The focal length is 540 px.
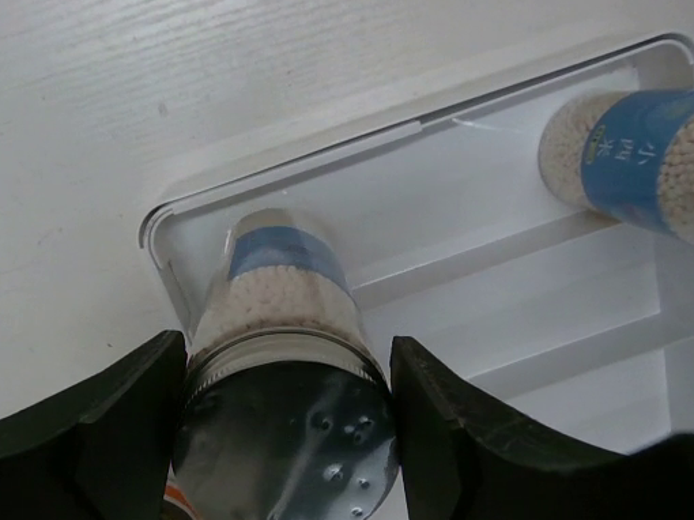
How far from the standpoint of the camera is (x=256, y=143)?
277mm

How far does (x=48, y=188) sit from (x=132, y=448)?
0.218 m

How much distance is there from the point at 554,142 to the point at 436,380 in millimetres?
213

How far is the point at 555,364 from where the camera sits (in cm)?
33.6

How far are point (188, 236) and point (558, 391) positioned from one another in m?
0.246

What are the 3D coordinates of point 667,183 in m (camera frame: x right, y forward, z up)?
(0.118, 0.207, 0.028)

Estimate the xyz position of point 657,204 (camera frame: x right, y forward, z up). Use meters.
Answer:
(0.120, 0.215, 0.021)

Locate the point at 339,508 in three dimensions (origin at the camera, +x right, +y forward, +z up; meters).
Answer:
(-0.002, 0.128, -0.061)

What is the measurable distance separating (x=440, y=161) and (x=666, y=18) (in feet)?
0.445

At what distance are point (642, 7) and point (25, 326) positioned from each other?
1.210 ft

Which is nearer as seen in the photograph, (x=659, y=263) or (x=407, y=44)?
(x=407, y=44)

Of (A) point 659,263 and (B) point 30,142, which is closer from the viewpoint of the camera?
(B) point 30,142

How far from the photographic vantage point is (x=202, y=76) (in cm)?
26.3

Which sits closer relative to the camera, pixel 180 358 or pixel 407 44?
pixel 180 358

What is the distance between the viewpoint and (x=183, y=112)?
267mm

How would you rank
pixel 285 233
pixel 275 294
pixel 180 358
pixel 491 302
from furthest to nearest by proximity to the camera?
1. pixel 491 302
2. pixel 285 233
3. pixel 275 294
4. pixel 180 358

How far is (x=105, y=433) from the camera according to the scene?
3.29 inches

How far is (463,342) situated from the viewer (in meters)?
0.321

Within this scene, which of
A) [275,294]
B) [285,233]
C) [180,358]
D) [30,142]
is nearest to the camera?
[180,358]

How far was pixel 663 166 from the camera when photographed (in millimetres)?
208

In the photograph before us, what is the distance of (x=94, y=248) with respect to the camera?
0.912ft

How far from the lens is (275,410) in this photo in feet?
0.390
